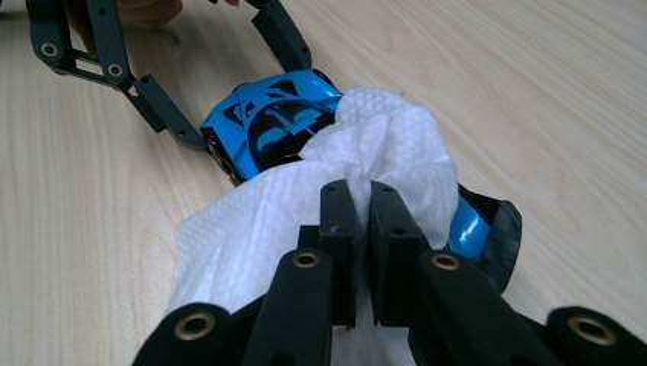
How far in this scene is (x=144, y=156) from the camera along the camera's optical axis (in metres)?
0.174

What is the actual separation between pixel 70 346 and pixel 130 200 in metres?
0.064

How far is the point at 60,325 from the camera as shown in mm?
129

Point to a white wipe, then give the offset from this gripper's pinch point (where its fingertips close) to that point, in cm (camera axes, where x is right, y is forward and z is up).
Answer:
[380,144], offset (1.1, 0.2, 2.0)

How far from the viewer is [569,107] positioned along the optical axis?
17.8 centimetres

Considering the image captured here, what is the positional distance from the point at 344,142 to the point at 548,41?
18.0 centimetres

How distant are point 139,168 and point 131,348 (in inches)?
3.41

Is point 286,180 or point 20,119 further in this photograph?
point 20,119

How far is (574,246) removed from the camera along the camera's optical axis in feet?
0.447

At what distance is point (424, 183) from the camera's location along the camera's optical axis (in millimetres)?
108

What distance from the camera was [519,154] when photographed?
0.163 m

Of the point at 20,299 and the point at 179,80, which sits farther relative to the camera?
the point at 179,80

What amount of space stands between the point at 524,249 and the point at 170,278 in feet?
0.484

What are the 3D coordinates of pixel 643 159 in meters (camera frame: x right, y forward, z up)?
(0.153, 0.158, 0.011)

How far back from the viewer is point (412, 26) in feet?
0.742

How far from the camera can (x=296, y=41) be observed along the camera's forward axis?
6.97 inches

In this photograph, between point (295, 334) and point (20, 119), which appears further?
point (20, 119)

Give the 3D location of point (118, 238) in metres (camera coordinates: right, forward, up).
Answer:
(-0.092, 0.148, -0.025)
